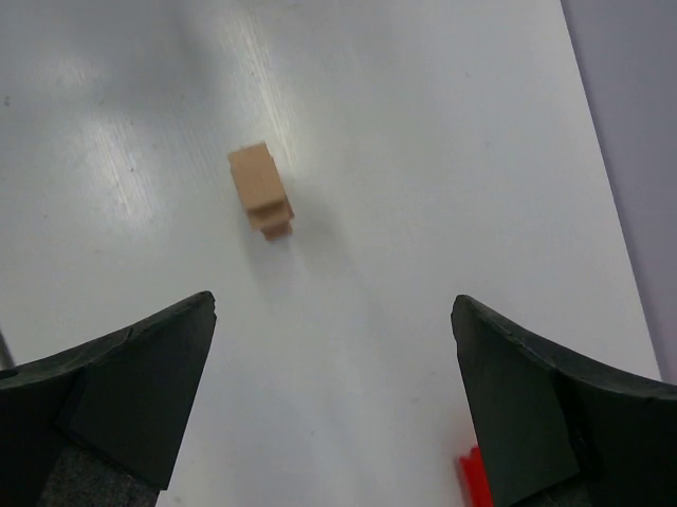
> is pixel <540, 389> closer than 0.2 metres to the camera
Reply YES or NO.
YES
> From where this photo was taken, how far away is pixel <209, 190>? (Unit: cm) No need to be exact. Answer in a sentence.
The depth of pixel <209, 190> is 43 centimetres.
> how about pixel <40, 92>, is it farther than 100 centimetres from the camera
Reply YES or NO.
NO
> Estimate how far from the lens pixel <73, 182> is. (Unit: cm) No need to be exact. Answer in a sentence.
Seen from the camera, pixel <73, 182> lies at a depth of 41 centimetres.
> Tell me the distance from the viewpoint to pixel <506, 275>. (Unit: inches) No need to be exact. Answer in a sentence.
Pixel <506, 275> sits 19 inches from the camera.
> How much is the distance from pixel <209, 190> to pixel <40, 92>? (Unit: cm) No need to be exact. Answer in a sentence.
distance from pixel <209, 190> to pixel <40, 92> is roughly 18 centimetres
